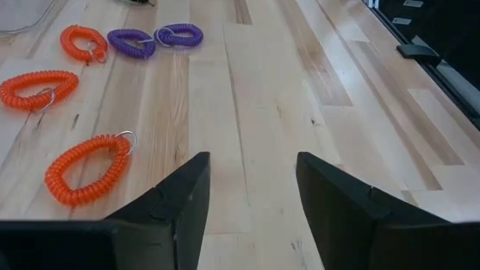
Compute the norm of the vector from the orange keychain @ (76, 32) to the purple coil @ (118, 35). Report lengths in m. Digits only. 0.045
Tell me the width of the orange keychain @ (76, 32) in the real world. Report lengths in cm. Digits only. 5.0
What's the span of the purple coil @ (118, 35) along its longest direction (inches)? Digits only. 2.2
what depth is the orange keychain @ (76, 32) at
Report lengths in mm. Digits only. 310
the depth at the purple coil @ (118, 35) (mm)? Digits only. 319
